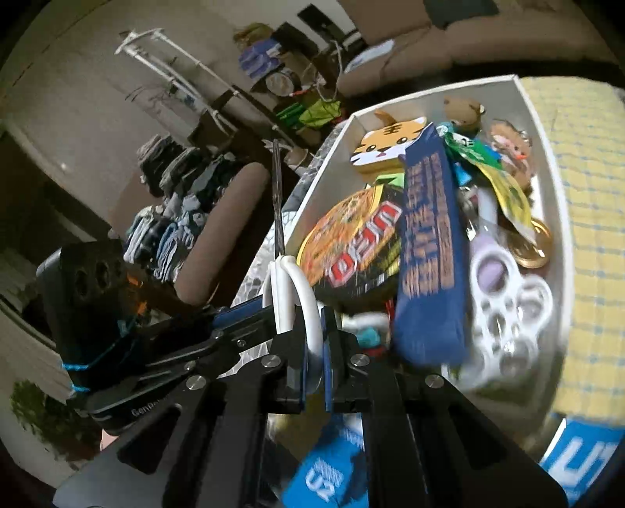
Find the distance between the spot at pixel <431, 148> and the camera. (Unit: inches) Tell me briefly.

Roughly 9.1 inches from the viewpoint.

Give me the depth of the spot at pixel <413, 326>. (Unit: inches) Tell me briefly.

5.7 inches.

How far back from the lens is the spot at pixel <220, 259> (inches)? Tell me briefly.

I'd say 38.6 inches.

